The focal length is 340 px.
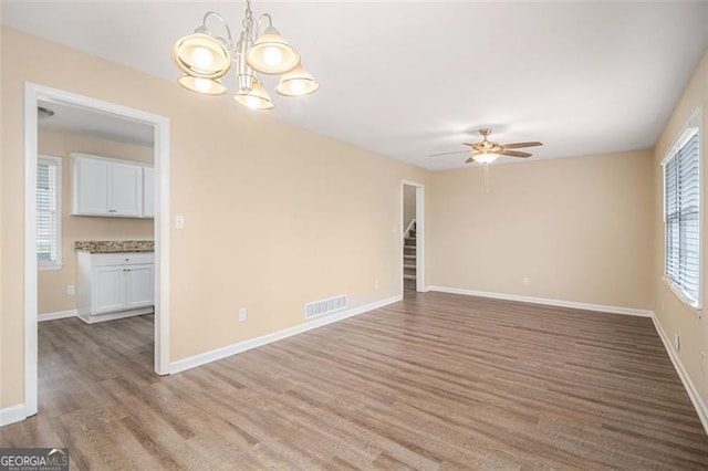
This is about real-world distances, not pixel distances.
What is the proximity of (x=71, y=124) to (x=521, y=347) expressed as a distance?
5.93 metres

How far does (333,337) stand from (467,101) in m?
2.85

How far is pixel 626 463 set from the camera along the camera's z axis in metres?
1.80

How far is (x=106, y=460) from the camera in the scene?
1.81 meters

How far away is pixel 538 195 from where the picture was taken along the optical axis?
227 inches

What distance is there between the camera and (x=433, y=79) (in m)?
2.74

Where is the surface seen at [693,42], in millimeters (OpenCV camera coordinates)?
(2153, -1226, 2166)

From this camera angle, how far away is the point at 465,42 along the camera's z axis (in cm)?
221

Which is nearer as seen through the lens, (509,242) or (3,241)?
(3,241)

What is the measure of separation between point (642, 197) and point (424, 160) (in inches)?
126

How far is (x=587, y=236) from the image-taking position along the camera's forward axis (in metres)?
5.34

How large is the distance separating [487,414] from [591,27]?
2505mm

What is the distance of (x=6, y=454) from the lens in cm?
184

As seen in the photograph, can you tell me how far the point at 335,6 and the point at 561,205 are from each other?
5.13 m

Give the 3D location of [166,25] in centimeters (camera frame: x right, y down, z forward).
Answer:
(-115, -128, 209)

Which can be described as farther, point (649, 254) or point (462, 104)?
point (649, 254)

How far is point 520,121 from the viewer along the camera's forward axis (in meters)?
3.73

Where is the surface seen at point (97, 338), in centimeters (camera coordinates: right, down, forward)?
(-284, 115, 378)

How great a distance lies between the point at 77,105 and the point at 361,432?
2.96m

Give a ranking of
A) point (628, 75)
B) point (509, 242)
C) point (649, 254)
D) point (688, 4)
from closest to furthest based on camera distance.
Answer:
point (688, 4) < point (628, 75) < point (649, 254) < point (509, 242)

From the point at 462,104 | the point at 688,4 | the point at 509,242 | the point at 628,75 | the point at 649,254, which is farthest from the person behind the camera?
the point at 509,242

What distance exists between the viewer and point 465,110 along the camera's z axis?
3428 millimetres

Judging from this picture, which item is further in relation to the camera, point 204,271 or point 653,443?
point 204,271
